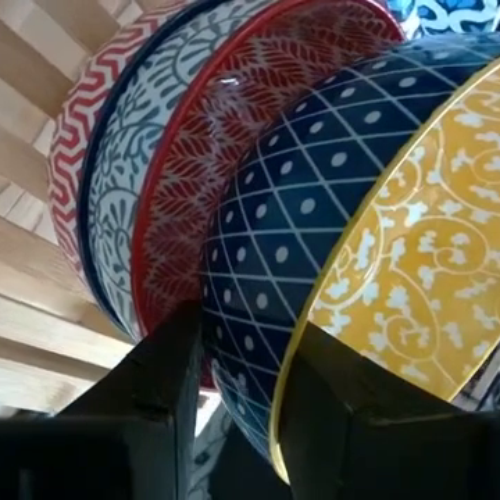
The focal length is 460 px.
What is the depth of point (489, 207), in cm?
14.1
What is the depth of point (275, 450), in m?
0.088
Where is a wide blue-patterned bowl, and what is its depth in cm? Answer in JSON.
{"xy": [317, 160], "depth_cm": 8.4}
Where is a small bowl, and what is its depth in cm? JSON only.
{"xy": [117, 161], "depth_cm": 10.4}
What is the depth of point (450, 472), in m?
0.040
